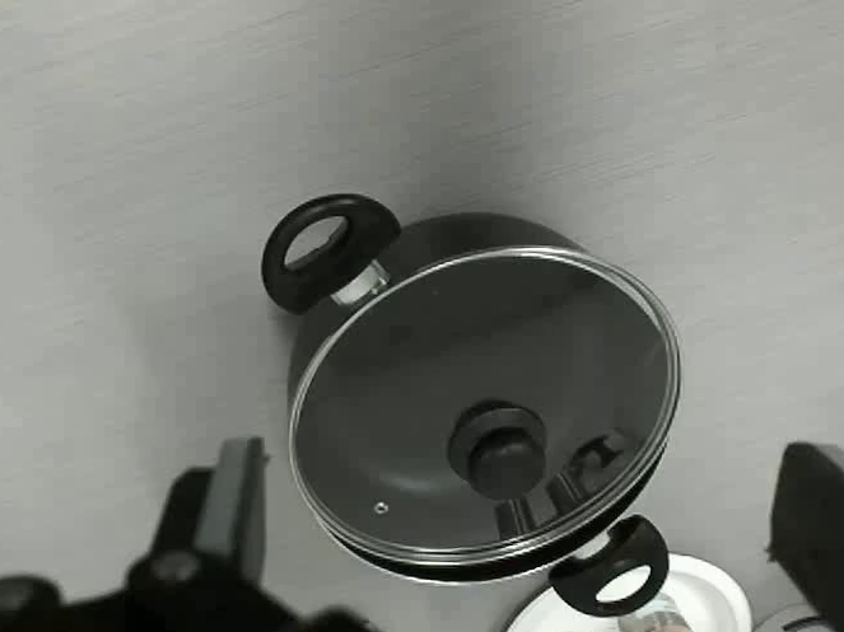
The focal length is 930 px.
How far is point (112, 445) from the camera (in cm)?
68.9
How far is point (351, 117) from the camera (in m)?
0.589
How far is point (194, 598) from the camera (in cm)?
11.0
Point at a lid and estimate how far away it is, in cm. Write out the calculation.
Location: (404, 399)
Endpoints: (290, 414), (674, 414)
Size in pixels = 674 - 290 = 384 px
Physical size ≈ 23.5 cm
Distance = focal length × physical size / size in pixels = 930 × 23.5 / 384 = 56.9 cm
